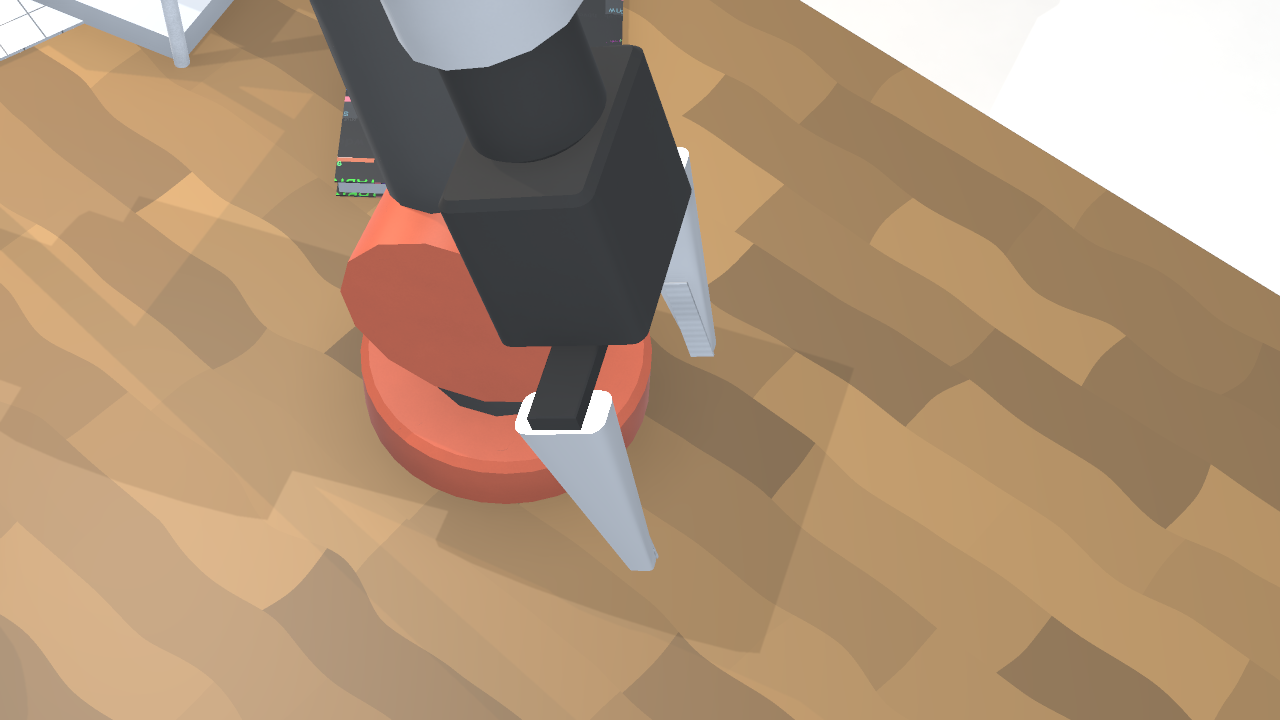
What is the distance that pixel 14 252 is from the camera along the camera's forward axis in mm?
1045

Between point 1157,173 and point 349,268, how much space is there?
4.013ft

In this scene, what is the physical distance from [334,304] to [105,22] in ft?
0.751

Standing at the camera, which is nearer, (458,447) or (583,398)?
(583,398)

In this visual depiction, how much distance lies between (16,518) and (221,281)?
0.161 m

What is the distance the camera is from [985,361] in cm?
102.9

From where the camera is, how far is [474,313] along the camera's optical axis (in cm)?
86.3

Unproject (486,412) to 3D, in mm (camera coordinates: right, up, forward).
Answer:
(-71, -24, 958)

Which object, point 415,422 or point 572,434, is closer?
point 572,434

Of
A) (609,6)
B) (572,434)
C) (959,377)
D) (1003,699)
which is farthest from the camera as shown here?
(609,6)

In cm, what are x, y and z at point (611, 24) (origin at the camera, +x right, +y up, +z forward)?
(-1.6, 18.5, 113.4)

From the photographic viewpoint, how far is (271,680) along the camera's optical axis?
3.003 ft

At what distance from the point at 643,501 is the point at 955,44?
113.8 centimetres

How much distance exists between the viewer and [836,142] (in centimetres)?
110.8

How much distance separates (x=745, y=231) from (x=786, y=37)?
14.1cm

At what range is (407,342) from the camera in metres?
0.898

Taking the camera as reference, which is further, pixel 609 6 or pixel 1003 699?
pixel 609 6

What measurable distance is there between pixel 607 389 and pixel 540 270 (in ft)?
1.310

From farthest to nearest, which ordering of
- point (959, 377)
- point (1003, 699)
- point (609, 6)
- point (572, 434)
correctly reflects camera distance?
point (609, 6)
point (959, 377)
point (1003, 699)
point (572, 434)

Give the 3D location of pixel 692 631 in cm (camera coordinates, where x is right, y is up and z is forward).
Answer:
(2.4, -12.4, 93.7)

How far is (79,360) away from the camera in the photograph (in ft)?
3.311

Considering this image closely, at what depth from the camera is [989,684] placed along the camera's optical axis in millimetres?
927

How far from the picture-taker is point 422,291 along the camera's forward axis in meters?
0.863
